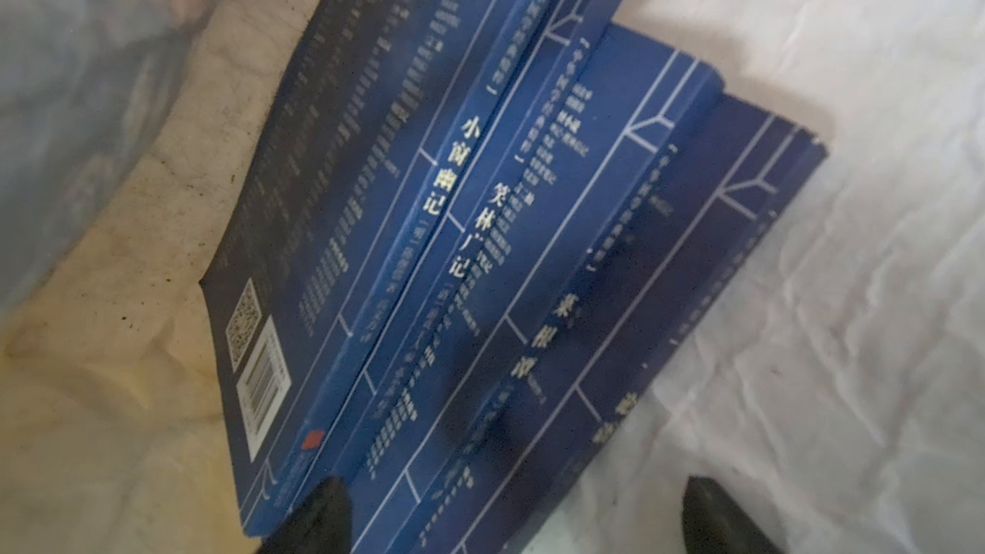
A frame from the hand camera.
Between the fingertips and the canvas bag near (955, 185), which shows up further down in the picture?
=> the fingertips
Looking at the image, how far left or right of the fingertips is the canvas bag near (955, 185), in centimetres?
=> 7.0 cm right
